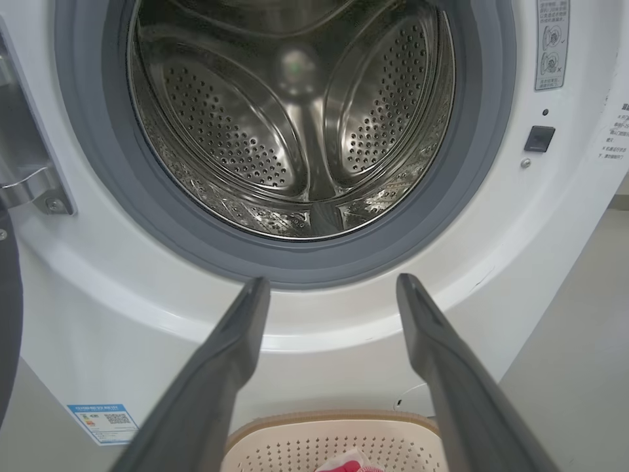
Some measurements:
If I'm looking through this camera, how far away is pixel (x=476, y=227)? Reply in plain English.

About 30.9 centimeters from the camera.

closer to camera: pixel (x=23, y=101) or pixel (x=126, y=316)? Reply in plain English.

Pixel (x=23, y=101) is closer.

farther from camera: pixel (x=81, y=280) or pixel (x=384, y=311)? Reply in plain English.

Pixel (x=384, y=311) is farther.

